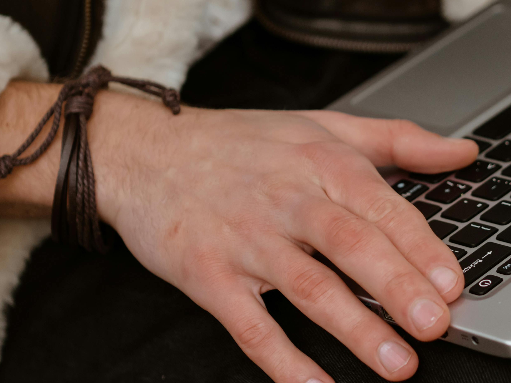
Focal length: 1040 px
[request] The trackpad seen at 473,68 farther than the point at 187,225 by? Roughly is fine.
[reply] Roughly 73 millimeters.
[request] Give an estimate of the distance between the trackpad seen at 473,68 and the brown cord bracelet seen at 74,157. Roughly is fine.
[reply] Roughly 189 millimeters.
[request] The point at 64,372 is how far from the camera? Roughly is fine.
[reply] Roughly 462 millimeters.
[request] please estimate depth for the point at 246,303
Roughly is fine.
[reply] Roughly 408 millimeters.
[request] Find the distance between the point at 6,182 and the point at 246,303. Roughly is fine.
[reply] Roughly 128 millimeters.
